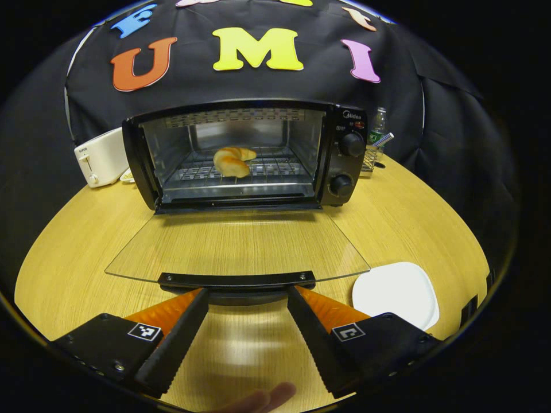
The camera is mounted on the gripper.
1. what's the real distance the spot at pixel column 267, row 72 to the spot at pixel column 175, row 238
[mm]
That's roughly 669 mm.
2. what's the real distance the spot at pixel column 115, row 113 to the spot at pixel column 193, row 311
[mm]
That's roughly 826 mm.
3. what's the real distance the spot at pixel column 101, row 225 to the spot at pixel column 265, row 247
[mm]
That's roughly 316 mm.
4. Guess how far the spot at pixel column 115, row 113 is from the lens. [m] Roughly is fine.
I'd say 0.42 m.
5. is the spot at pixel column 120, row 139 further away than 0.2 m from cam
Yes
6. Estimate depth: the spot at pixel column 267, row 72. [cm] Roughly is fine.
Looks like 49 cm.
